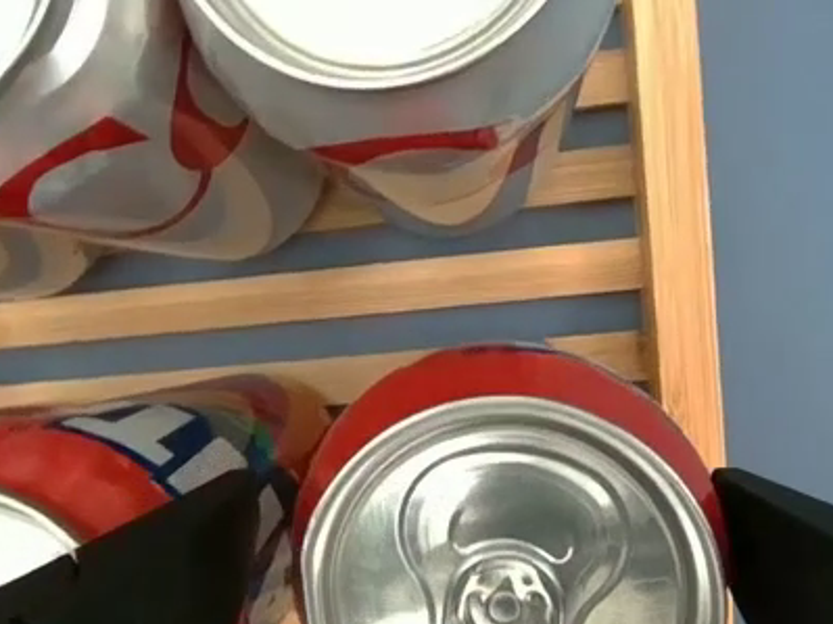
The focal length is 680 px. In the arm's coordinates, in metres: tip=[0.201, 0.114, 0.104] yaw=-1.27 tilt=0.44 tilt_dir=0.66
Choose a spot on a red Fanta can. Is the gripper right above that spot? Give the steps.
Red Fanta can: pixel (510, 585)
Where the gripper would land: (483, 499)
Error right in the image ~ 0.005 m
Error up in the image ~ -0.009 m
Image right, in the arm's axes = (cos(yaw), sin(yaw)) = (cos(-1.27), sin(-1.27)) = (0.296, -0.955)
Image up, in the arm's axes = (-sin(yaw), cos(yaw)) = (0.955, 0.296)
Move = error right * image right + error up * image up = 0.005 * (0.296, -0.955) + (-0.009) * (0.955, 0.296) = (-0.007, -0.007) m
New position = tip + move = (0.201, 0.114) + (-0.007, -0.007) = (0.194, 0.107) m
Distance to move = sqrt((-0.007)**2 + (-0.007)**2) = 0.010 m
Lined up (within 0.02 m)? 0.010 < 0.02, so yes
